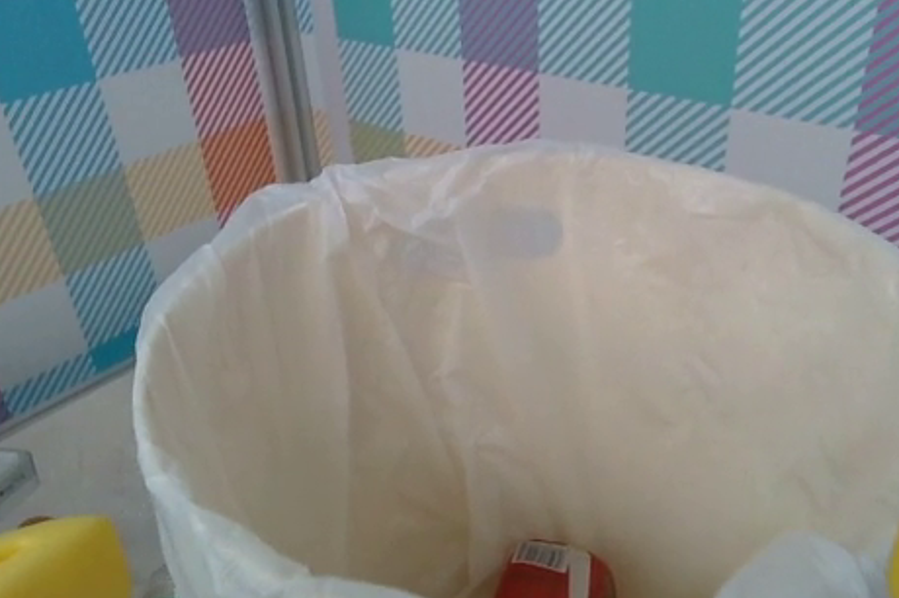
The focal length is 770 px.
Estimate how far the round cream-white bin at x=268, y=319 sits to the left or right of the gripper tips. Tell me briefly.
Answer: Around 3.7 inches left.
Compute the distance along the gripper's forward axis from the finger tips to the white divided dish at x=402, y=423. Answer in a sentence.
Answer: The camera can't see the white divided dish from here.
